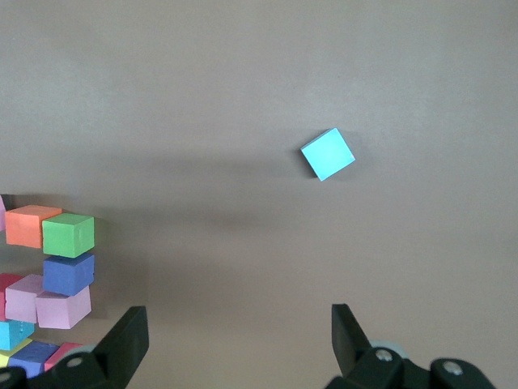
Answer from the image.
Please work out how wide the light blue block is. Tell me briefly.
The light blue block: about 6.4 cm.
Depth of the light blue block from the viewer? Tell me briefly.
The light blue block sits about 47.6 cm away.
